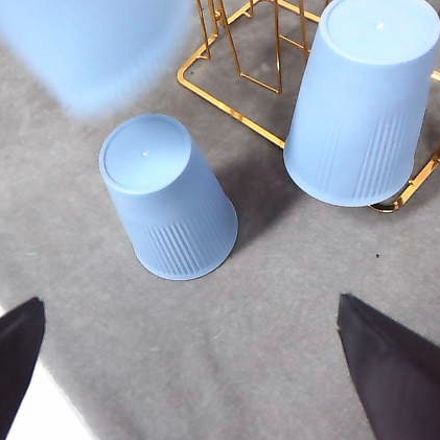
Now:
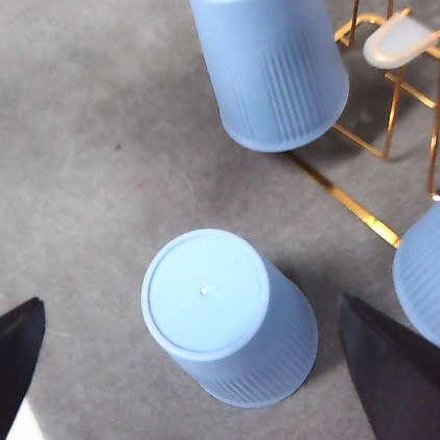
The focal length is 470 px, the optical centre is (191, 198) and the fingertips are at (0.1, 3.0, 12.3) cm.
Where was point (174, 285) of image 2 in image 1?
[123, 153]
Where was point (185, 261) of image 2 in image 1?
[131, 138]
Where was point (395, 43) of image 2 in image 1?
out of view
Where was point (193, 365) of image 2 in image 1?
[136, 201]
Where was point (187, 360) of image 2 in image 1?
[131, 195]
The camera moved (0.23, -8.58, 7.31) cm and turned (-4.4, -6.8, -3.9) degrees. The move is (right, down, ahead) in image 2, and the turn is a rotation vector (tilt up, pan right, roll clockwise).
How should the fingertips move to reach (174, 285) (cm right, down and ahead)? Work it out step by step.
In image 1: (123, 153)
Lens distortion: small
Without the rotation = (123, 153) rotated by (4.4, 6.8, 3.9) degrees = (183, 114)
Shift in y = 114 − 285 = -171 px
Pixels from centre = 114 − 198 = -84 px
Depth = (focal length × move down − pixels from centre × move ahead) / shift = (470 × (-8.58) − (-84) × 7.31) / (-171) = (-4032.6 − (-614.04)) / (-171) = -3418.56 / (-171) = 20.0 cm
Right of the camera = (x − centre x) × depth / focal length = (174 − 191) × 20.0 / 470 = -0.7 cm
Down from the camera = (y − centre y) × depth / focal length = (285 − 198) × 20.0 / 470 = 3.7 cm
Offset = (right, down, depth) − fingertips = (-0.7, 3.7, 20.0) − (0.1, 3.0, 12.3) = (-0.8, 0.7, 7.7) cm
If I closed now, would that point be between the fingertips? no
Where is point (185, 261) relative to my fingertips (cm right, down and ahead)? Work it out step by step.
In image 1: (131, 138)
Lens distortion: small
Without the rotation = (131, 138) rotated by (4.4, 6.8, 3.9) degrees = (192, 99)
Shift in y = 99 − 261 = -162 px
Pixels from centre = 99 − 198 = -99 px
Depth = (focal length × move down − pixels from centre × move ahead) / shift = (470 × (-8.58) − (-99) × 7.31) / (-162) = (-4032.6 − (-723.69)) / (-162) = -3308.91 / (-162) = 20.4 cm
Right of the camera = (x − centre x) × depth / focal length = (185 − 191) × 20.4 / 470 = -0.3 cm
Down from the camera = (y − centre y) × depth / focal length = (261 − 198) × 20.4 / 470 = 2.7 cm
Offset = (right, down, depth) − fingertips = (-0.3, 2.7, 20.4) − (0.1, 3.0, 12.3) = (-0.4, -0.3, 8.1) cm
If I closed now, would that point be between the fingertips? no
